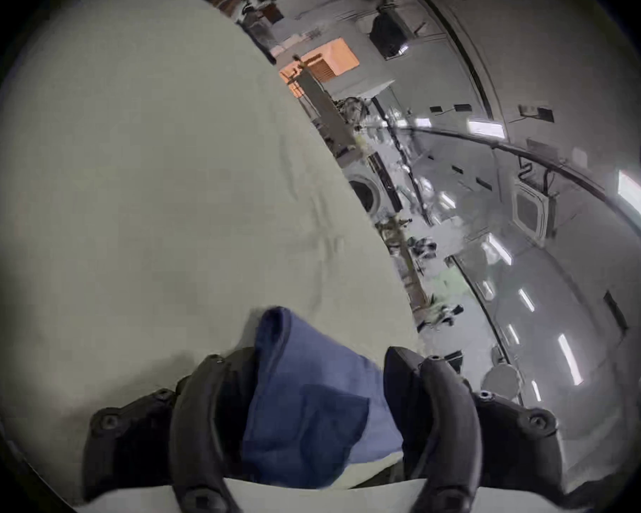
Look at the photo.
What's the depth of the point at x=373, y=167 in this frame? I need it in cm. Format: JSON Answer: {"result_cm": 147.5}
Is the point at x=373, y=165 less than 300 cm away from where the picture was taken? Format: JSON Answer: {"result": true}
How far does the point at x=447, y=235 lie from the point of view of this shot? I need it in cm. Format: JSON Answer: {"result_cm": 630.3}
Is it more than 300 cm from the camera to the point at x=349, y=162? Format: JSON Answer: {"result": false}
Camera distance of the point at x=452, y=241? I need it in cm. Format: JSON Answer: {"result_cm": 636.3}
